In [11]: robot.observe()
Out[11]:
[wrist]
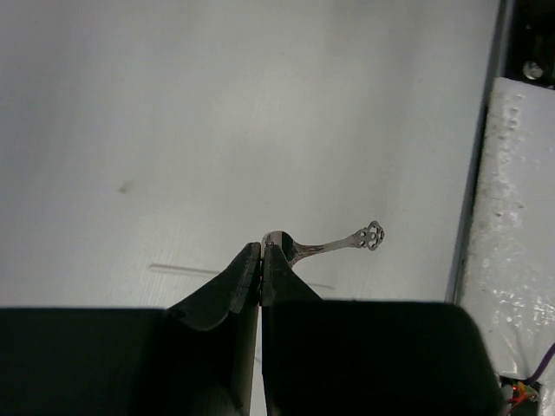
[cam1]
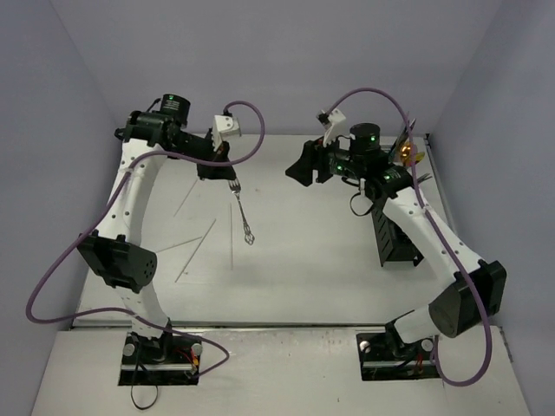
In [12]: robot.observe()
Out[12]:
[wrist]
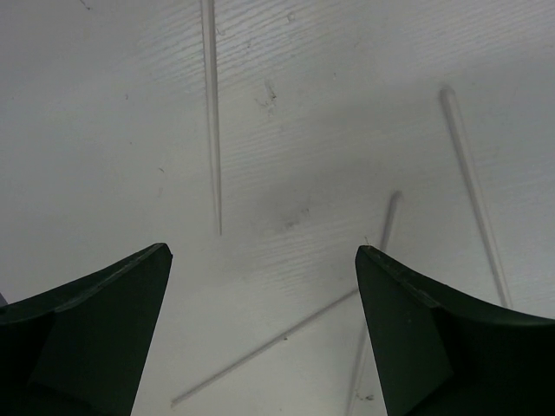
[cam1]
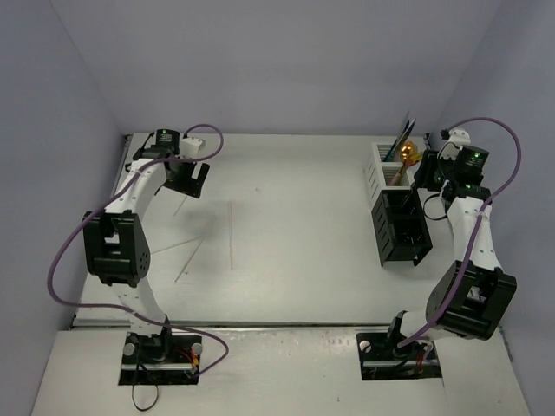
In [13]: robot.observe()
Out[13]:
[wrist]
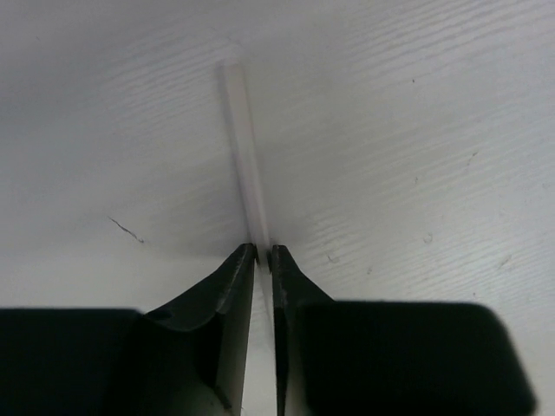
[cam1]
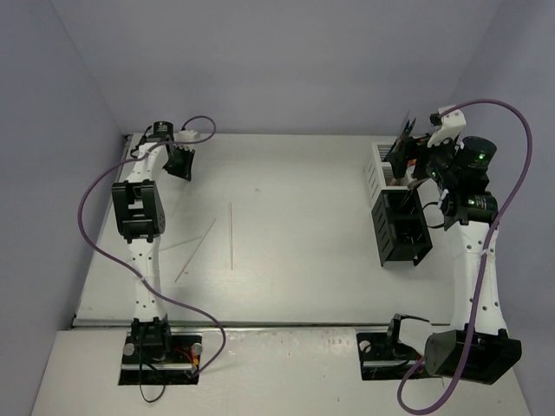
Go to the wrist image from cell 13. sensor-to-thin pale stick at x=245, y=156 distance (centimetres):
13.2
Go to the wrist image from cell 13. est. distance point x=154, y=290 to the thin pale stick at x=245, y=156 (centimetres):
7.3
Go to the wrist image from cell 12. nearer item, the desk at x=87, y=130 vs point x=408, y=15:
point x=408, y=15
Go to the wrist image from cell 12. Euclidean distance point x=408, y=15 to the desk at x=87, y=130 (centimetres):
22.4
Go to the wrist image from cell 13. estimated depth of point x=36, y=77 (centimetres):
11.7
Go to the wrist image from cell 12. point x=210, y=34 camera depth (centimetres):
21.0
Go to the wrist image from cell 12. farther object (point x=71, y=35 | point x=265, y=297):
point x=265, y=297
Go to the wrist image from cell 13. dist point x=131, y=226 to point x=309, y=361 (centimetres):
12.1
